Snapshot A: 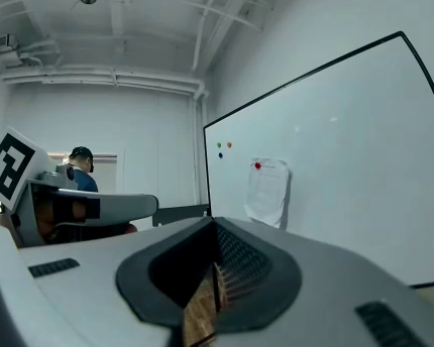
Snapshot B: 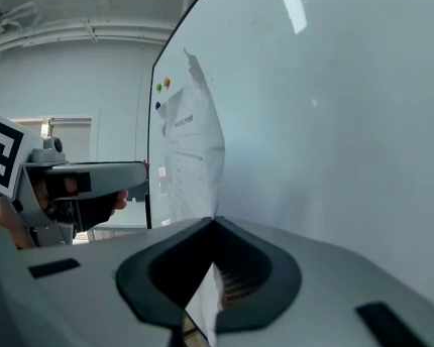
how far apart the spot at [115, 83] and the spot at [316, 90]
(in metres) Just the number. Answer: 2.22
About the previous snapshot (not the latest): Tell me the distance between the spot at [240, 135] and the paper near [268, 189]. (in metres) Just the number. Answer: 0.33
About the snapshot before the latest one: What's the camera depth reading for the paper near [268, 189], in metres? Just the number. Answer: 0.70
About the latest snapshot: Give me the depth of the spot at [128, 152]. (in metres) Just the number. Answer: 1.66
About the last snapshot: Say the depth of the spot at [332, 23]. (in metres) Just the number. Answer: 0.07
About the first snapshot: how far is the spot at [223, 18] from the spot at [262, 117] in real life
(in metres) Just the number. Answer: 1.85
